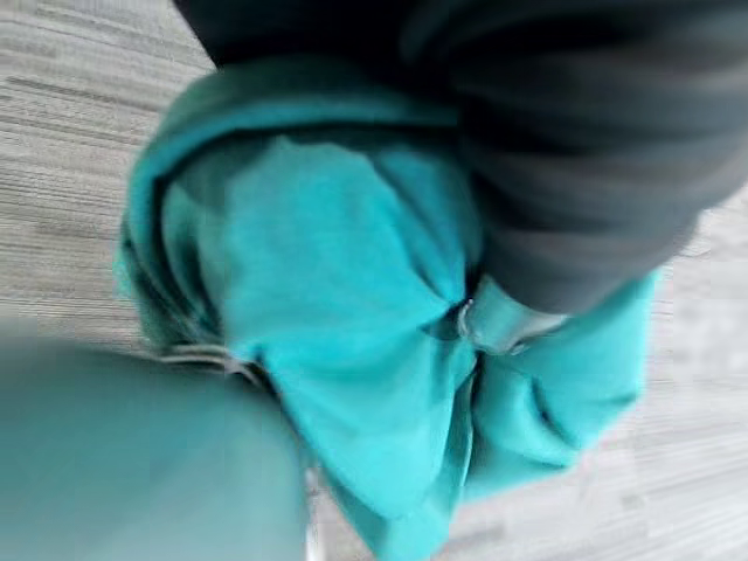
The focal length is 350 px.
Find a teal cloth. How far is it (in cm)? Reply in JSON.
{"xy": [302, 234], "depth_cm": 7.7}
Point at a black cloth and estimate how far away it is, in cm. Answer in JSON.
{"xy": [603, 131], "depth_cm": 5.7}
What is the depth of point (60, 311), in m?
0.45
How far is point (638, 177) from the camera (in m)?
0.06
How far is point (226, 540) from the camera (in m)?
0.09
